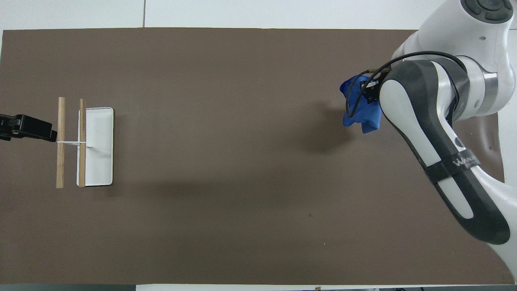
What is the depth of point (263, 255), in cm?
82.0
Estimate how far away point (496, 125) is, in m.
0.856
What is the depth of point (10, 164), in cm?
84.7
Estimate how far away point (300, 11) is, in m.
0.911
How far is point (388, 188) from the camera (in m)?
0.841
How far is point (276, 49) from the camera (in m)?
0.888
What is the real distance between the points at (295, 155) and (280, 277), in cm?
36.4
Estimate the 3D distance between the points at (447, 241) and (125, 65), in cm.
112.3
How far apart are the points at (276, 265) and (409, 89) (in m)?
0.637
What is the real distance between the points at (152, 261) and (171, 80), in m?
0.555
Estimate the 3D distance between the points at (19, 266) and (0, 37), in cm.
72.9
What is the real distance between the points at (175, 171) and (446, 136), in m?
0.708
